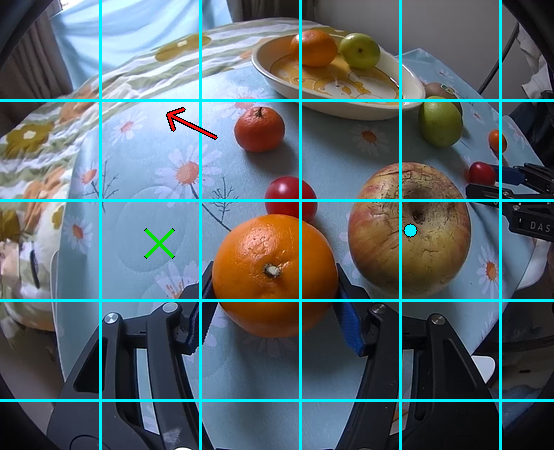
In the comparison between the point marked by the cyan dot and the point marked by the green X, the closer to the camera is the point marked by the cyan dot.
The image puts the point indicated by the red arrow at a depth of 197 millimeters.
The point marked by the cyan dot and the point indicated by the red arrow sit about 242 millimeters from each other.
